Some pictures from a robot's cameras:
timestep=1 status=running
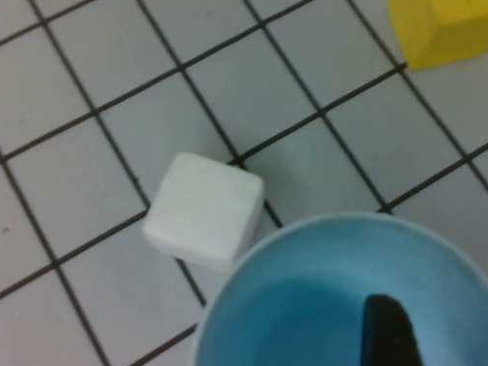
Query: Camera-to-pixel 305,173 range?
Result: Close to 0.225 m.
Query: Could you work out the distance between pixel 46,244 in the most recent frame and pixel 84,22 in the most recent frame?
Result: ~0.092 m
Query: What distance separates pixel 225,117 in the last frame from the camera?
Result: 0.232 m or so.
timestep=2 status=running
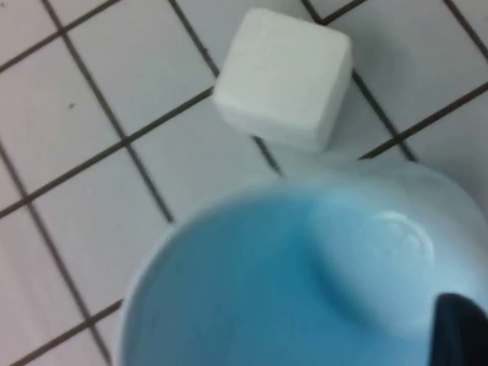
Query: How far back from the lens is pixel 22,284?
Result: Pixel 22,284 sits about 0.192 m away.
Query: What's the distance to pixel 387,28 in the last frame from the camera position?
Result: I'd estimate 0.188 m.
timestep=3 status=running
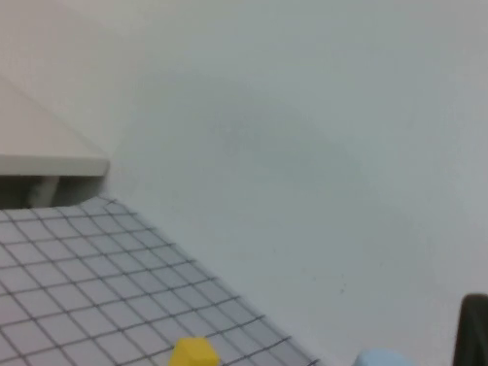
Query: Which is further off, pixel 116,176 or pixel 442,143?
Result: Pixel 116,176 is the more distant one.
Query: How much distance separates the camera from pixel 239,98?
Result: Maybe 0.727 m.
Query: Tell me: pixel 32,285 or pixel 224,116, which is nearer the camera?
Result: Looks like pixel 32,285.
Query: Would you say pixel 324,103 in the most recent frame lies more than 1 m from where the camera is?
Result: nope
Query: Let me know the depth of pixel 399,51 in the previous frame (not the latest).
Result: Depth: 0.186 m.
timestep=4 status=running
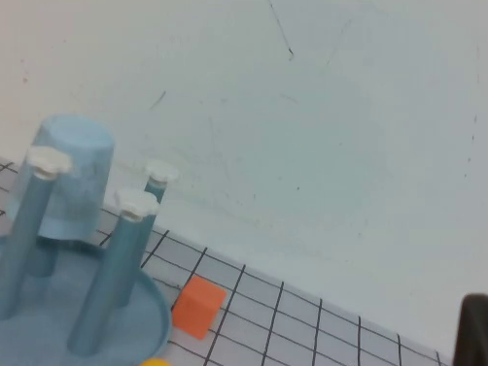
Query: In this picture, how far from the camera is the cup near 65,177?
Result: 0.406 m from the camera.
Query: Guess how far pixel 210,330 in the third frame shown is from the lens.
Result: Estimated at 0.652 m.
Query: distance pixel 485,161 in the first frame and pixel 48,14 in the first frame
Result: roughly 0.185 m
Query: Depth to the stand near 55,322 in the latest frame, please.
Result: 0.424 m, roughly.
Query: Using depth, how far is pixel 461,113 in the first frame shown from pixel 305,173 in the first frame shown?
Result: Around 0.070 m.
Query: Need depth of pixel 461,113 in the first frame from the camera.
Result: About 0.237 m.
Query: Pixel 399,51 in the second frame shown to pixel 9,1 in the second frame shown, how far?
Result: About 0.136 m.
